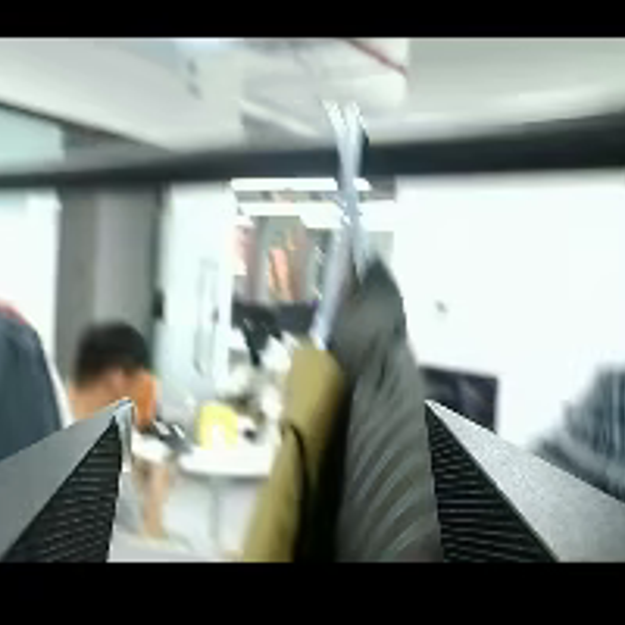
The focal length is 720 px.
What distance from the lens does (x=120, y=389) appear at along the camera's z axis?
197.1 cm

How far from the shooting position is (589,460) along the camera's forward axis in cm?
30.2

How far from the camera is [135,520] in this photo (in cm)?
184.8

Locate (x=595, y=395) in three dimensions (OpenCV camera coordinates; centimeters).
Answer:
(11.7, 3.5, 30.5)

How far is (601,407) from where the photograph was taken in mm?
294

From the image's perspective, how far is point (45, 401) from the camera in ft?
3.03

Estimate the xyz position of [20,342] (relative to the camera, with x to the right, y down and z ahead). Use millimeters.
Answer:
(-376, 38, 902)

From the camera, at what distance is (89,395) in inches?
76.45

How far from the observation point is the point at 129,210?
16.496ft

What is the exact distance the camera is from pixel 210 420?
2801 mm

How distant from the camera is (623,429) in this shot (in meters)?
0.28
